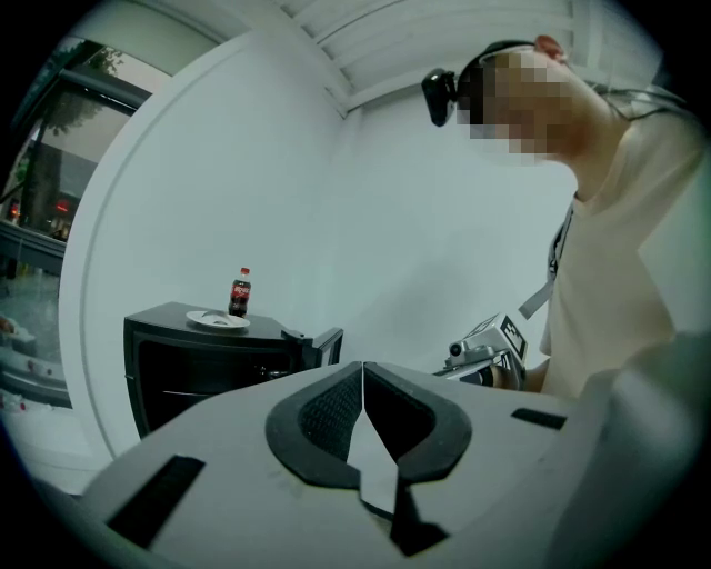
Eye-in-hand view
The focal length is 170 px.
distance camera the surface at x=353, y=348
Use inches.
27.2

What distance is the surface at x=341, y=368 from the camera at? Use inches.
3.9

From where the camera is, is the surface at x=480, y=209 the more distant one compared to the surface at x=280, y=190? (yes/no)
no

